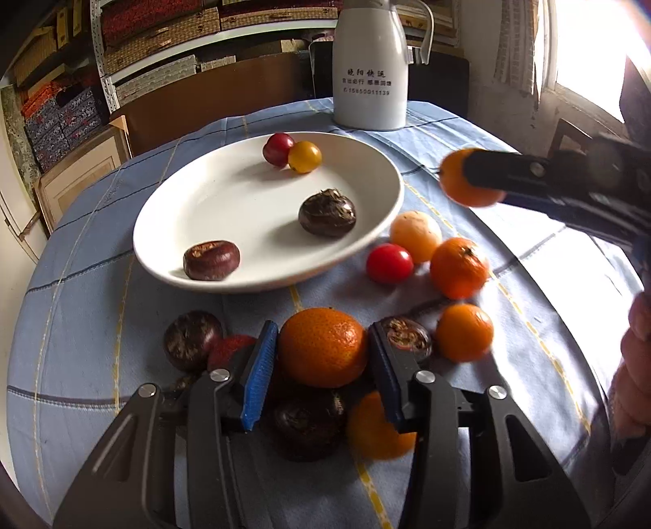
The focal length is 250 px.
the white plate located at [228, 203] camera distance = 0.245 metres
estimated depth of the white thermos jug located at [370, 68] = 0.301 metres
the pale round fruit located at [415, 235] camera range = 0.169 metres
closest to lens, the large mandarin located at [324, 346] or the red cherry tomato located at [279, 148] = The large mandarin
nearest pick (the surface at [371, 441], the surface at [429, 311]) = The surface at [371, 441]
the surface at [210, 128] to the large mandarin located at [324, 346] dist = 0.553 metres
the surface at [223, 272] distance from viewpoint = 0.153 metres
